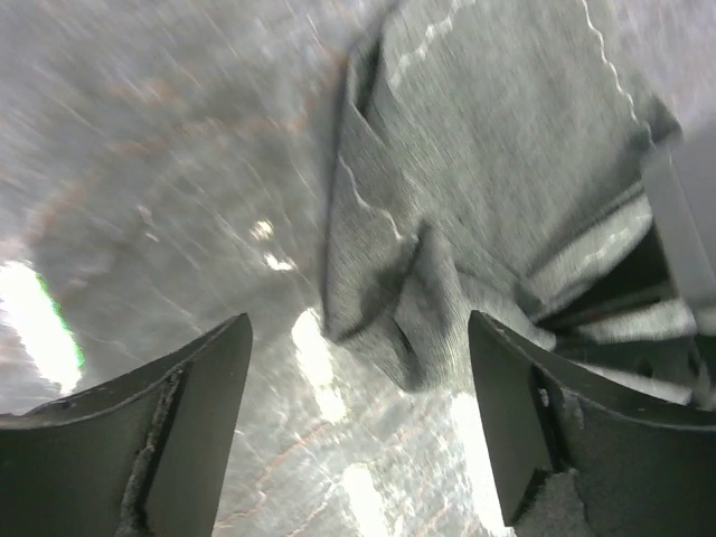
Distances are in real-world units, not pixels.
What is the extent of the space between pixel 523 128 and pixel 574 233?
75 millimetres

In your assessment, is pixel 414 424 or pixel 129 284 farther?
pixel 414 424

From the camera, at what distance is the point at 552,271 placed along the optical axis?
260mm

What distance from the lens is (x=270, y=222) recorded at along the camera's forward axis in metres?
0.178

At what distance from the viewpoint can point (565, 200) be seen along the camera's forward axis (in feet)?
0.870

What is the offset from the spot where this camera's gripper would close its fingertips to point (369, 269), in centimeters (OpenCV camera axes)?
(0.4, -1.9, 5.1)

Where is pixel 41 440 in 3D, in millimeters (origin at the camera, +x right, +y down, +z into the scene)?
(-40, 21, 54)

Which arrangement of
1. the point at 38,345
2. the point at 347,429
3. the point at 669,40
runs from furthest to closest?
the point at 669,40, the point at 347,429, the point at 38,345

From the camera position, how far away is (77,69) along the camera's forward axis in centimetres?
14.1

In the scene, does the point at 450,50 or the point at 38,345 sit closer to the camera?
the point at 38,345

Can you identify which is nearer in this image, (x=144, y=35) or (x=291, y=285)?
(x=144, y=35)

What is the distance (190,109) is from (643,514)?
170mm

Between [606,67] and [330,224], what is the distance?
218 millimetres

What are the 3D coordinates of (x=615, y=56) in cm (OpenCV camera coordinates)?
(16.2, -13.8, 28.0)

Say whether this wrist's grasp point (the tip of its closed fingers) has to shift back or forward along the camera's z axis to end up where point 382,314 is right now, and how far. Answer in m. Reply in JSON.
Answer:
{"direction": "forward", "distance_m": 0.054}

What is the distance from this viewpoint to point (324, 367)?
0.646 ft

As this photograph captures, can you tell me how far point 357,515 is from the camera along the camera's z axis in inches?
8.40

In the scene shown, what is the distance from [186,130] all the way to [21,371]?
98mm

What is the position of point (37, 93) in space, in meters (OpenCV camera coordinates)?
(-0.103, -0.056, 0.137)

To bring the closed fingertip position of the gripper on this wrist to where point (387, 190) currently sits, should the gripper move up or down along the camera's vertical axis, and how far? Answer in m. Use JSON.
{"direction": "up", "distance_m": 0.055}

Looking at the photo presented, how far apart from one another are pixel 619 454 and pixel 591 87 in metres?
0.272

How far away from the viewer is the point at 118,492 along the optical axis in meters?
0.070

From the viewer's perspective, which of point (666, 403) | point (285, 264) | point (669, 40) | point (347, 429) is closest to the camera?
point (666, 403)

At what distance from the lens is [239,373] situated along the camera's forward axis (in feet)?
0.448

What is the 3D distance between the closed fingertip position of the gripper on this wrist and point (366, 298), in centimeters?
5.2

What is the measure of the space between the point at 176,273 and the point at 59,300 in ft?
0.122

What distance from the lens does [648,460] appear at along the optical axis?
5.6 cm
